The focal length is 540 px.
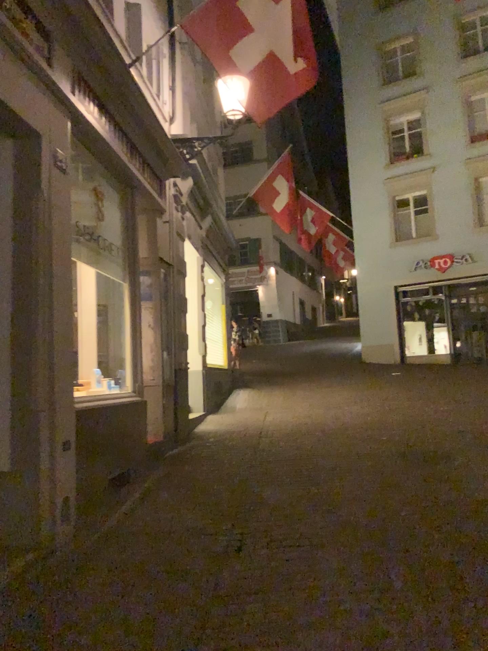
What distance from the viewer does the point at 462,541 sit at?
3.68m

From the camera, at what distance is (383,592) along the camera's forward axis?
305 centimetres

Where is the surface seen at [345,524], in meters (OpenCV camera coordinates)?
(0.78, 1.55, 4.08)

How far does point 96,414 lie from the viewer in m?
4.73

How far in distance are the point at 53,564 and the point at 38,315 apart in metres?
1.71

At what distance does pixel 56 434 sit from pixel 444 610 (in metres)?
2.74

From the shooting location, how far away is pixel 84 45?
4473 mm

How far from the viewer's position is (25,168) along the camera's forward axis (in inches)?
160

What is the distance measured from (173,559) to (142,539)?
1.41ft

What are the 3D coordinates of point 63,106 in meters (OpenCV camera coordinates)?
(-1.43, -1.69, 4.31)

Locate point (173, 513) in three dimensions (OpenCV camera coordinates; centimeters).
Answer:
(-58, 162, 448)

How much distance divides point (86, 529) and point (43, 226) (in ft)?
7.62

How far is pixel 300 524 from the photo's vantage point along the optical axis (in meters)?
4.16

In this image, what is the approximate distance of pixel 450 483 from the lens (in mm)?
4867

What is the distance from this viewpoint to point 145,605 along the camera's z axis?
3.07 metres

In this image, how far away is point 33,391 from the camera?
3.90m
